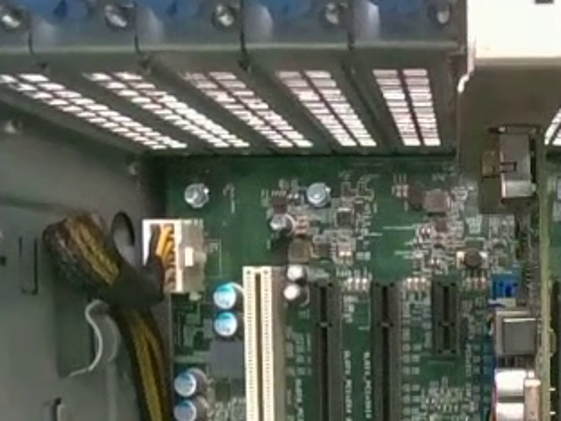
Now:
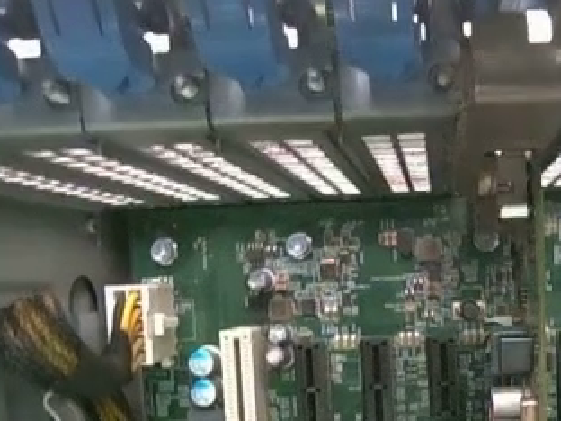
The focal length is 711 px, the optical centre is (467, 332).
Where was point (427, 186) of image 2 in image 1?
[435, 138]
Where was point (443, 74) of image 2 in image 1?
[441, 12]
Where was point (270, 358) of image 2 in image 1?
[288, 295]
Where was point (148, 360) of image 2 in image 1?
[178, 288]
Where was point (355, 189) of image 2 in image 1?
[370, 140]
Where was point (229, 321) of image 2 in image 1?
[252, 260]
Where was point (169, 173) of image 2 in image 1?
[206, 109]
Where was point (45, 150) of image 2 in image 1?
[102, 73]
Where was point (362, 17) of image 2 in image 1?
out of view
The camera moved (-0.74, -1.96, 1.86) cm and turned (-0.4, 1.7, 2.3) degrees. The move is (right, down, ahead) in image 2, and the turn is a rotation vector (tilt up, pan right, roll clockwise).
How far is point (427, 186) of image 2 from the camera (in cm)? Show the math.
In image 1: (435, 138)
Lens distortion: small
With the camera's turn undone = (435, 138) rotated by (0.4, -1.7, -2.3) degrees = (406, 134)
Shift in y = 134 - 186 = -52 px
Pixels from centre = 134 - 332 = -198 px
Depth = (focal length * move down - pixels from centre * move ahead) / shift = (711 * (-1.96) - (-198) * 1.86) / (-52) = (-1393.56 - (-368.28)) / (-52) = -1025.28 / (-52) = 19.7 cm
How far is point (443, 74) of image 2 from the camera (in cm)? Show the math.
In image 1: (441, 12)
Lens distortion: small
With the camera's turn undone = (441, 12) rotated by (0.4, -1.7, -2.3) degrees = (407, 7)
Shift in y = 7 - 74 = -67 px
Pixels from centre = 7 - 332 = -325 px
Depth = (focal length * move down - pixels from centre * move ahead) / shift = (711 * (-1.96) - (-325) * 1.86) / (-67) = (-1393.56 - (-604.5)) / (-67) = -789.06 / (-67) = 11.8 cm
